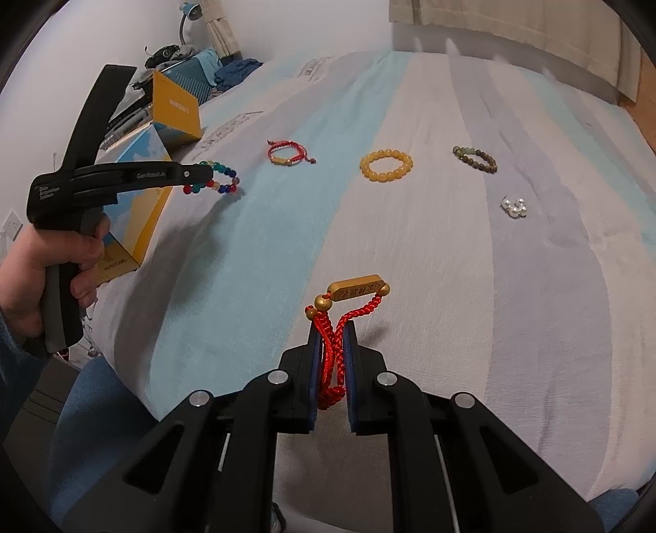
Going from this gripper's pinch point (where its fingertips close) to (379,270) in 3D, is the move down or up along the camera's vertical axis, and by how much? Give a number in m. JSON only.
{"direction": "up", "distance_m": 0.034}

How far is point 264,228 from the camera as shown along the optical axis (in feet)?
0.83

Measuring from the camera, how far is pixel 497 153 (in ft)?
0.92

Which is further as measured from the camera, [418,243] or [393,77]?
[393,77]

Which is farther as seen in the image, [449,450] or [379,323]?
[379,323]

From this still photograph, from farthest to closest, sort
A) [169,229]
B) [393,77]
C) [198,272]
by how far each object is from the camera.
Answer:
1. [393,77]
2. [169,229]
3. [198,272]

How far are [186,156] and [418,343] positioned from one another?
553 mm

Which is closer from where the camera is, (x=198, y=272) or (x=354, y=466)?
(x=354, y=466)

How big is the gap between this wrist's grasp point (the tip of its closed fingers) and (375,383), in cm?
5.7

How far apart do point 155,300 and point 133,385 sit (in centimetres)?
9.8

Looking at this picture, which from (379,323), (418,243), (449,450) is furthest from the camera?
(418,243)

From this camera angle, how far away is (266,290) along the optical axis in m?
0.21

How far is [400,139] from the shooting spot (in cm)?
32.9

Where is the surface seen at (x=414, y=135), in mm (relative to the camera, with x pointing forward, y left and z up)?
(332, -120, 198)

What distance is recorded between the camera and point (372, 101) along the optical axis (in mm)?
462

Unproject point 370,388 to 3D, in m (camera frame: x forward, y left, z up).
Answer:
(0.075, -0.011, -0.039)

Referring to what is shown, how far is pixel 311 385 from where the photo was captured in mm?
76

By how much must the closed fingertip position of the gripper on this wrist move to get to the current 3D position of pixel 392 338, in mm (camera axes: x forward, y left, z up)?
(38, -39, -13)

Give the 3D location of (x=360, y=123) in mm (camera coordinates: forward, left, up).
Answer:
(385, -43, 248)

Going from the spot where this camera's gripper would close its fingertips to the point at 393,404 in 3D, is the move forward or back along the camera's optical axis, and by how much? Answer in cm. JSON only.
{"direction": "back", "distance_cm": 6.3}

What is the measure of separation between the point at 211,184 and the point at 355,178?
16.0cm

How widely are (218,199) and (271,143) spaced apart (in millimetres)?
136

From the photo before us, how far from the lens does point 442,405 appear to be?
6.8cm

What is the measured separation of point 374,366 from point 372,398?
0.65 inches

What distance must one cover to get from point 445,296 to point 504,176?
19.7 centimetres

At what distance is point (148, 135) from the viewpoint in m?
0.29

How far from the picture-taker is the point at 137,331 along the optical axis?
20.3 centimetres
